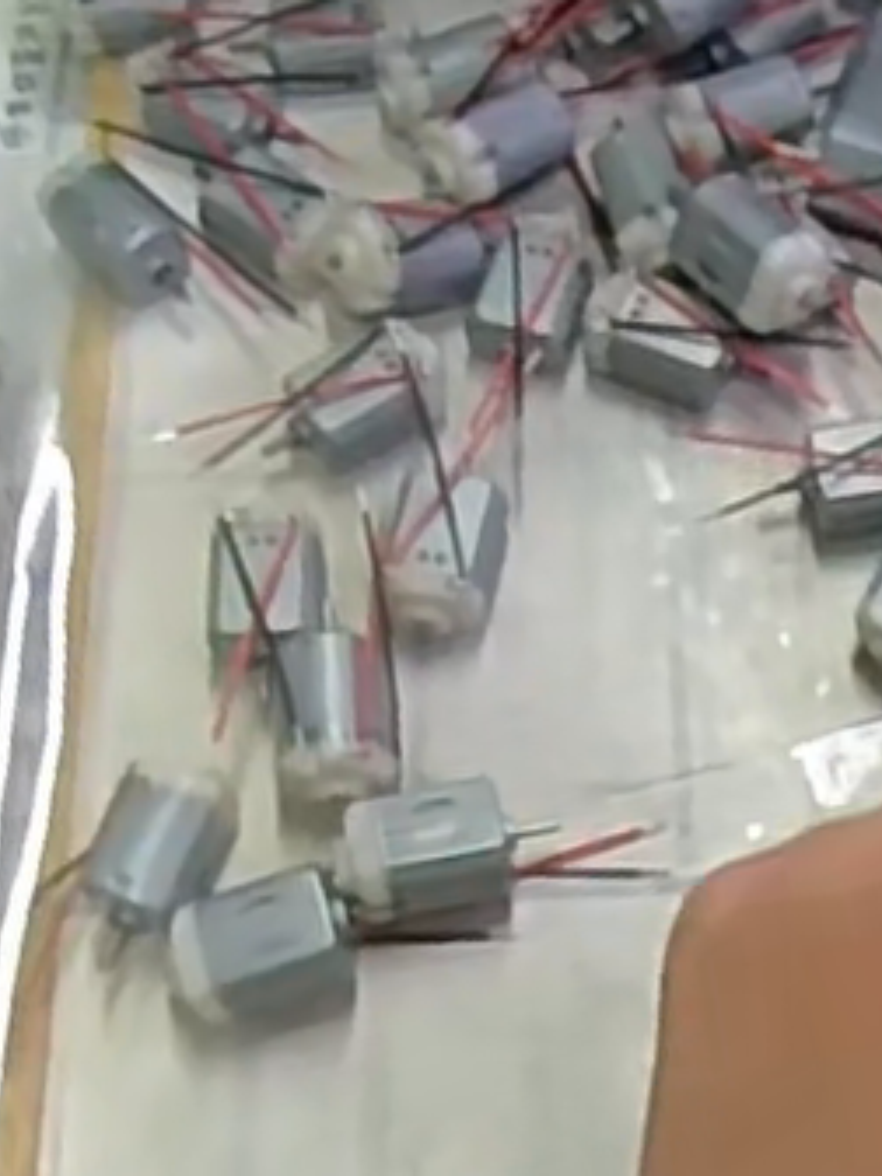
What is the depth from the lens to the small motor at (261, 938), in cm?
32.1
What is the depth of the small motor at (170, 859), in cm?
32.9
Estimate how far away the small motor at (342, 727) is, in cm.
33.9
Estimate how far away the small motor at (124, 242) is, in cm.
38.2
